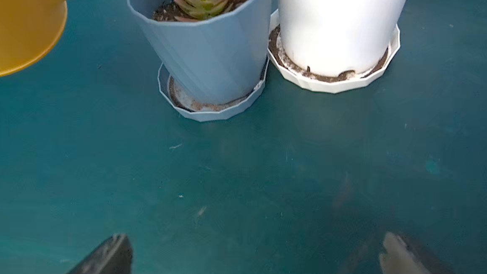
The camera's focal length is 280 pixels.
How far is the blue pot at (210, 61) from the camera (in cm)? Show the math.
Physical size ≈ 12.6 cm
Opposite edges: (134, 19), (269, 24)
Apparent size = √((269 − 134)² + (24 − 19)²) = 135 px
Depth = focal length × physical size / apparent size = 280 × 12.6 / 135 = 26.1 cm
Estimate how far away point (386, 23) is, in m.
0.294
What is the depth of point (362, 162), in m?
0.288
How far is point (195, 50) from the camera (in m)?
0.255
